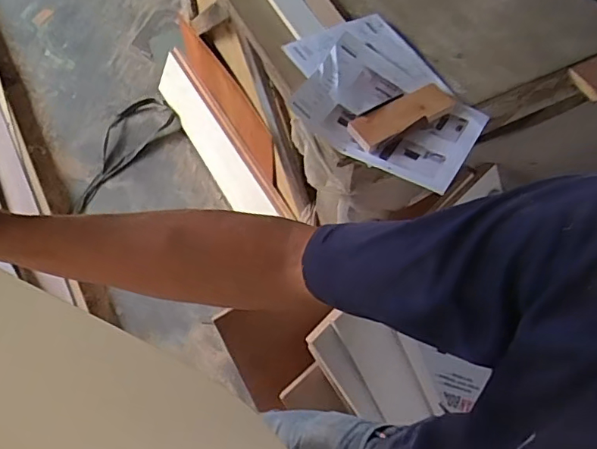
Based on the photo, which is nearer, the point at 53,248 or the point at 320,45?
the point at 53,248

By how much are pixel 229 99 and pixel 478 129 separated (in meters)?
0.87

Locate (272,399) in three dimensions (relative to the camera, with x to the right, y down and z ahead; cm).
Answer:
(-5.4, 35.8, 107.6)

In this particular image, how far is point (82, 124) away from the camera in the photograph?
6.018ft

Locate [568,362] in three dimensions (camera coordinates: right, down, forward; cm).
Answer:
(13.6, 7.0, 26.5)

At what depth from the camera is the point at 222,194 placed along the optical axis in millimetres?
1690

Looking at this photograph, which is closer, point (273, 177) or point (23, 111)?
point (273, 177)

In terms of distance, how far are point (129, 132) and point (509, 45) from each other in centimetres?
130.3

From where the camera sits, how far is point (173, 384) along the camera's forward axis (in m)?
0.85

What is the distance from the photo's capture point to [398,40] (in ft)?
3.08

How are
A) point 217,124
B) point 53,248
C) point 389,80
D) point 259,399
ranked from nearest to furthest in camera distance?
point 53,248 < point 389,80 < point 259,399 < point 217,124

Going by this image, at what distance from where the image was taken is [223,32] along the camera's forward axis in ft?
4.65

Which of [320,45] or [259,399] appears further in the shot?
[259,399]

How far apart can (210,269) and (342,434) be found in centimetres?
37.1

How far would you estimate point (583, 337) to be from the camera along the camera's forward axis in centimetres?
25.7

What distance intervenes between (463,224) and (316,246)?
0.12m

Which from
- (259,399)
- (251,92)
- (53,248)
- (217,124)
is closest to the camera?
(53,248)

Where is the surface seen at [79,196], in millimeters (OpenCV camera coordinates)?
(-707, -92, 1690)

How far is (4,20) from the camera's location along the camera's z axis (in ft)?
6.96

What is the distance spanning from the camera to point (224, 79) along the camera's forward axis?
1520 millimetres

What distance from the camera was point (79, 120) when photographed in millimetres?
1833

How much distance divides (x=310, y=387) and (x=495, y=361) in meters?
0.76

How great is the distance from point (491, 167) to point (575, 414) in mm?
902
